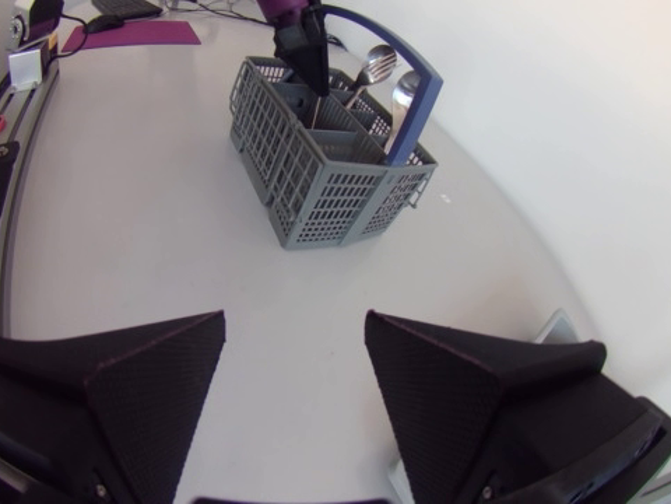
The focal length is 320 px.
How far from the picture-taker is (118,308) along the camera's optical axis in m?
0.211

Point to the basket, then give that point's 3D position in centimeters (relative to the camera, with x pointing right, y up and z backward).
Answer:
[333,196], at (-0.1, 4.8, -27.7)

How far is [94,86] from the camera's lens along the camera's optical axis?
361 millimetres

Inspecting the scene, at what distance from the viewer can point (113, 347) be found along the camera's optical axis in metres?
0.054

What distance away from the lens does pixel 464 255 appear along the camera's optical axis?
0.452 meters

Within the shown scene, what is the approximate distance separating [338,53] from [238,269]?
0.933m

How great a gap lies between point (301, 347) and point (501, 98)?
2.411ft

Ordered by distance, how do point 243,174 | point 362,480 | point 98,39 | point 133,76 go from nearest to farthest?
point 362,480
point 243,174
point 133,76
point 98,39

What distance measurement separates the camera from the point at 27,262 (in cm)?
18.4

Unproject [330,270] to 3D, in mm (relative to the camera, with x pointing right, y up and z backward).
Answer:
(-5, -20, -329)

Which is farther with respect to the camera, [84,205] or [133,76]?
[133,76]

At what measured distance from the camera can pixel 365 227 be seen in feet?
1.145

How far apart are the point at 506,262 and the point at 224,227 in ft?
1.491

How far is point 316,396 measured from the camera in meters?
0.241

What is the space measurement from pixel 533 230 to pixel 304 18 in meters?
0.668

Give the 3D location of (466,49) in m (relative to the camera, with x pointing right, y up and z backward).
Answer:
(0.363, 0.521, -0.666)

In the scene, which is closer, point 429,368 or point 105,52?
point 429,368

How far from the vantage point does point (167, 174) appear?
0.316 metres
